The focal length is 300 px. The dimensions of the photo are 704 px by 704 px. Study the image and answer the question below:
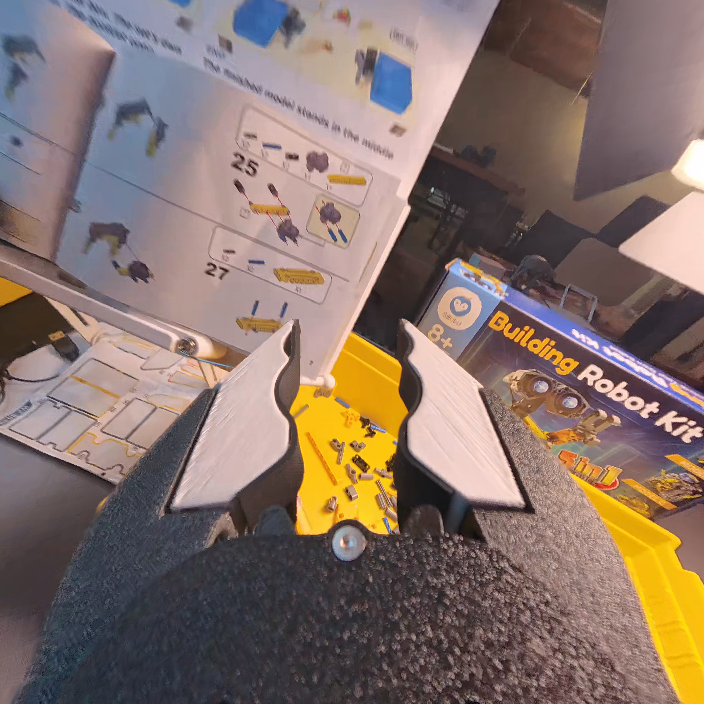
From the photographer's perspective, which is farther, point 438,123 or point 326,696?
point 438,123

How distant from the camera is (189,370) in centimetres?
34.0

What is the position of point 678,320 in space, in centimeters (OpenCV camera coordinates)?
(30.5, -3.0, 27.6)

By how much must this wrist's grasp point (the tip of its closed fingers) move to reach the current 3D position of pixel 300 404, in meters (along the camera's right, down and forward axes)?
(-0.068, 0.083, 0.233)

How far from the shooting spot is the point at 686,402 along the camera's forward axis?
0.254m

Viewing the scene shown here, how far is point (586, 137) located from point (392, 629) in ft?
1.010

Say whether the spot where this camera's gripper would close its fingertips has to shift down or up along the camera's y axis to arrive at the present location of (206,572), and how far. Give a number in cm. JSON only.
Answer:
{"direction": "down", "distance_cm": 5.0}

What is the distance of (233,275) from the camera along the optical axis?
6.95 inches

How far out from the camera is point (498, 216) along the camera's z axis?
1477 mm

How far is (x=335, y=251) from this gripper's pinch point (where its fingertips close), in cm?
4.7

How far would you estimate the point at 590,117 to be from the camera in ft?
0.645

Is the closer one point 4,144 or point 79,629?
point 79,629

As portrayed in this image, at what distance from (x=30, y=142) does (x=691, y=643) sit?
23.24 inches

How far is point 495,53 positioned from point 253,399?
3.999 meters

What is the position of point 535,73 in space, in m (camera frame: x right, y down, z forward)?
(1.655, -2.512, 2.664)

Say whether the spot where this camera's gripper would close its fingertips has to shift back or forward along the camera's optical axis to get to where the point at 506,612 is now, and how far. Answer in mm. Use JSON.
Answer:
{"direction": "back", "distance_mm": 109}

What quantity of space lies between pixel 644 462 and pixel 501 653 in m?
0.366

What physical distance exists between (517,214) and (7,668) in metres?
3.003

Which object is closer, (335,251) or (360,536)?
(360,536)

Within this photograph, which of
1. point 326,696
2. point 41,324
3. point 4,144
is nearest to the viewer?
point 326,696

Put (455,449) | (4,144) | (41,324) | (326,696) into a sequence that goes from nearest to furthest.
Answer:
(326,696) → (455,449) → (4,144) → (41,324)

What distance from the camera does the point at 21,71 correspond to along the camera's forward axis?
0.518ft

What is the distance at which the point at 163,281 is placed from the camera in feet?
0.593

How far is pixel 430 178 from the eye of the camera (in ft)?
4.377

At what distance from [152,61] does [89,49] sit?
3.2 centimetres

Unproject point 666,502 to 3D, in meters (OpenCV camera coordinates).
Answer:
(0.310, 0.148, 0.291)

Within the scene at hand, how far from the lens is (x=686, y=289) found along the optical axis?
0.876 ft
